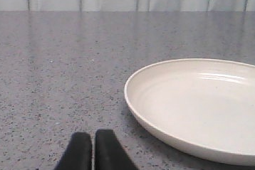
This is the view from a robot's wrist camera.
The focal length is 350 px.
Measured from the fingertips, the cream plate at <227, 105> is 29 cm away.
